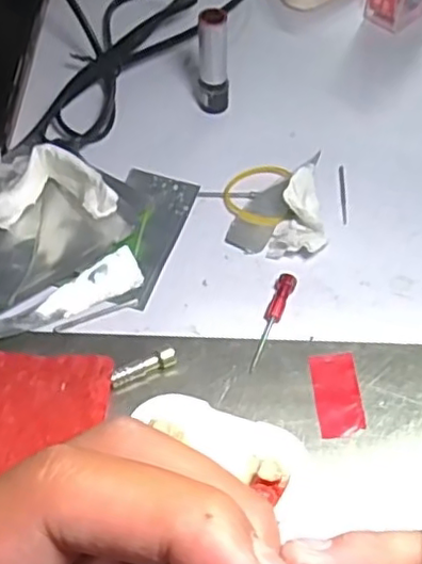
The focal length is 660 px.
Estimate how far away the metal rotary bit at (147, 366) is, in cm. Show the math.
Opposite edges: (111, 383), (175, 355)
True size across the line of sight ≈ 3.4 cm
Apparent size = sqrt((175 - 111)^2 + (383 - 355)^2) = 70 px
Depth = focal length * true size / apparent size = 660 * 3.4 / 70 = 32.1 cm
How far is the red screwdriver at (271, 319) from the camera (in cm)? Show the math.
Opposite edges: (295, 276), (249, 373)
True size across the line of sight ≈ 5.4 cm
Apparent size = sqrt((295 - 249)^2 + (373 - 276)^2) = 107 px
Depth = focal length * true size / apparent size = 660 * 5.4 / 107 = 33.3 cm
